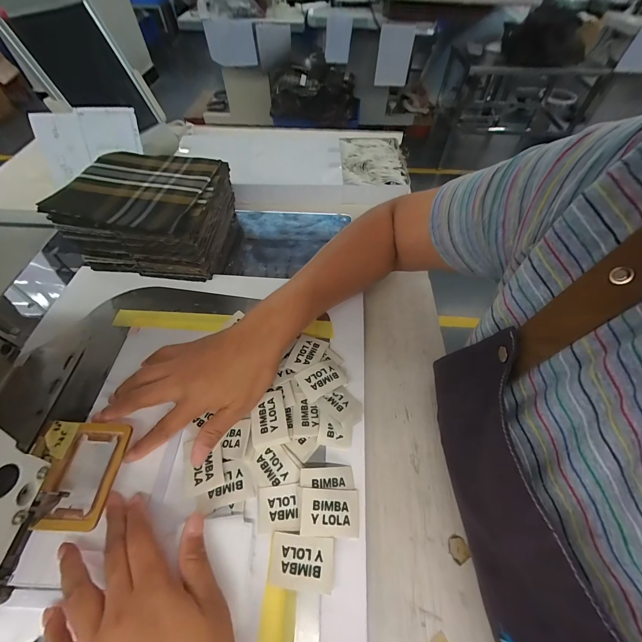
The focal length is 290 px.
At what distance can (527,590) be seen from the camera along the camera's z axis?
16.6 cm

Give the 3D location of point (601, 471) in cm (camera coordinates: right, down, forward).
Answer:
(16.0, 8.6, 16.6)

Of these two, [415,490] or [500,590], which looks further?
[415,490]

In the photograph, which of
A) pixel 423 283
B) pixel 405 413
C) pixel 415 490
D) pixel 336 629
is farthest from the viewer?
pixel 423 283

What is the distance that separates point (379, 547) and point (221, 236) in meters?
0.41

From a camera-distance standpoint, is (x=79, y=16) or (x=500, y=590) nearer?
(x=500, y=590)

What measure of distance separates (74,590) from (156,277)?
0.32 metres

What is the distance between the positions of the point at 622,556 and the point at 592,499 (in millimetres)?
27

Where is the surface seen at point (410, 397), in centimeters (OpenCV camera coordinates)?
(10.2, 8.6, 33.0)

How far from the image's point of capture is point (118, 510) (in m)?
0.24

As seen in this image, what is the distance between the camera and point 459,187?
279 mm

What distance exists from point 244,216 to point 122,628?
1.511 feet

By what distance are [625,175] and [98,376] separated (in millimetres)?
472

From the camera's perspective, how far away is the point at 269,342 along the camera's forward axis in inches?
10.71

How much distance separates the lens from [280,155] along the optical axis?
1.829 feet

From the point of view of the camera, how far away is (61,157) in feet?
1.55

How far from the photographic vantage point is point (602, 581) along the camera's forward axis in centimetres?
15.2

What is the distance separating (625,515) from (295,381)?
24.4 cm

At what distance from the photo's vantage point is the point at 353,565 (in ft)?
0.78

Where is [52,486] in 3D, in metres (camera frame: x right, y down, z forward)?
(-0.221, 0.137, 0.241)

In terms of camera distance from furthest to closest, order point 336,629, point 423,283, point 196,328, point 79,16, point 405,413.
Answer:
point 79,16, point 423,283, point 196,328, point 405,413, point 336,629

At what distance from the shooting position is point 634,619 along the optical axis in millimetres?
137

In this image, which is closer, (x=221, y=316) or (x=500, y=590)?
(x=500, y=590)
